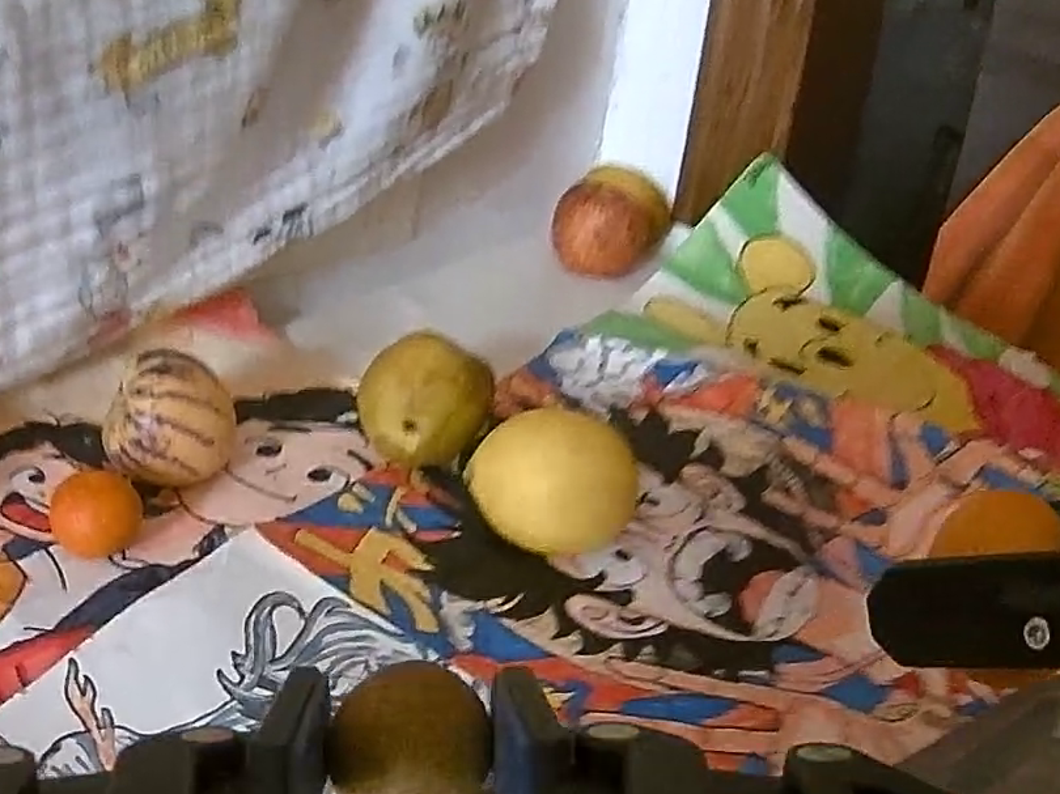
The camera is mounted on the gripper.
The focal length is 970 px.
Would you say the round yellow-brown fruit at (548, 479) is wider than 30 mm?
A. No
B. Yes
B. Yes

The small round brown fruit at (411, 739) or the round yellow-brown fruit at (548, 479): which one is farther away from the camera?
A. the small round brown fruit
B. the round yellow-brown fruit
B. the round yellow-brown fruit

